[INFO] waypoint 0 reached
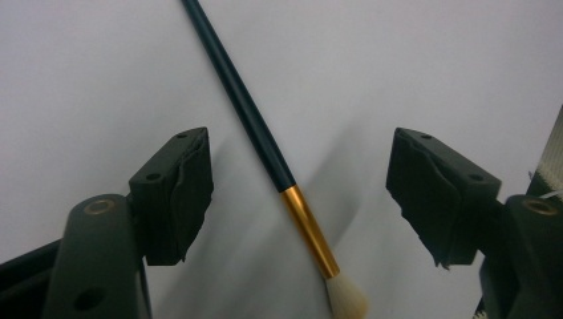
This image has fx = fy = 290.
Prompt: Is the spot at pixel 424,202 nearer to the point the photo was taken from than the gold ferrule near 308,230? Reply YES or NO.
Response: YES

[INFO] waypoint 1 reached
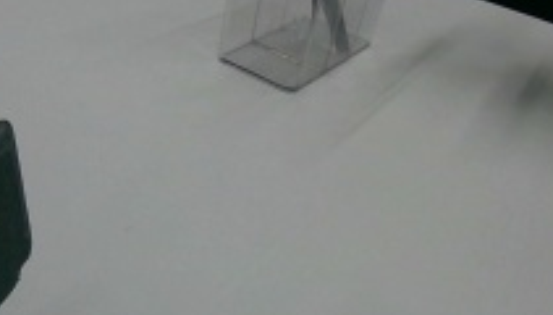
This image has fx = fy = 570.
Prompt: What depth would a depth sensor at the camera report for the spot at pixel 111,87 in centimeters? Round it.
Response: 32 cm

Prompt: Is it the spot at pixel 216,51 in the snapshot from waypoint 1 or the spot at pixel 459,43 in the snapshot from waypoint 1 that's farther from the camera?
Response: the spot at pixel 459,43 in the snapshot from waypoint 1

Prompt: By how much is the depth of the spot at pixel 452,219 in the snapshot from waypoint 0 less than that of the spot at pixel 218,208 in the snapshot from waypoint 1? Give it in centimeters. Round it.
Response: 18 cm

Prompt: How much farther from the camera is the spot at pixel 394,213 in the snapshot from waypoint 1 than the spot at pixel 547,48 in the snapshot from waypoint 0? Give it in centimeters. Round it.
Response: 12 cm

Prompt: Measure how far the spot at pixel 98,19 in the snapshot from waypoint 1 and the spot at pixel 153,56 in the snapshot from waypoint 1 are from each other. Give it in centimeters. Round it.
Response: 6 cm

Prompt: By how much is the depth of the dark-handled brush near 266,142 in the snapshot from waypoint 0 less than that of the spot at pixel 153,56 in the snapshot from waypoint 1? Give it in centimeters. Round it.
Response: 25 cm

